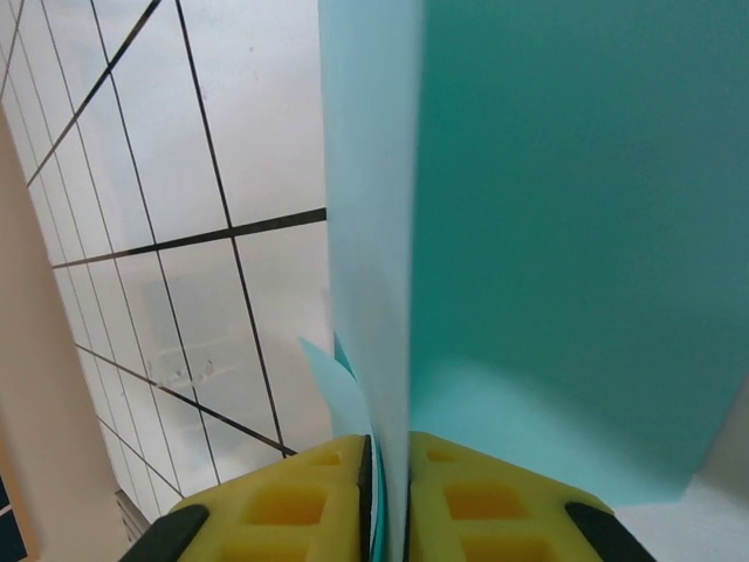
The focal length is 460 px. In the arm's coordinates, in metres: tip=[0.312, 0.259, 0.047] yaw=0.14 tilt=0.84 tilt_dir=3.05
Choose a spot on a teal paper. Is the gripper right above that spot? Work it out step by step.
Teal paper: pixel (581, 289)
Spot straight below the gripper: (480, 397)
Gap right in the picture ≈ 0.021 m
Gap up in the picture ≈ 0.032 m
Picture right, in the arm's axes = (cos(yaw), sin(yaw)) = (cos(0.14), sin(0.14)) = (0.990, 0.140)
Picture up, in the arm's axes = (-sin(yaw), cos(yaw)) = (-0.140, 0.990)
Move = gap right × picture right + gap up × picture up = 0.021 × (0.990, 0.140) + 0.032 × (-0.140, 0.990) = (0.016, 0.035) m
Target = tip + move = (0.312, 0.259) + (0.016, 0.035) = (0.328, 0.294) m
Length of the move = √(0.016² + 0.035²) = 0.038 m
Lined up (within 0.02 m)? 0.038 ≥ 0.02, so no
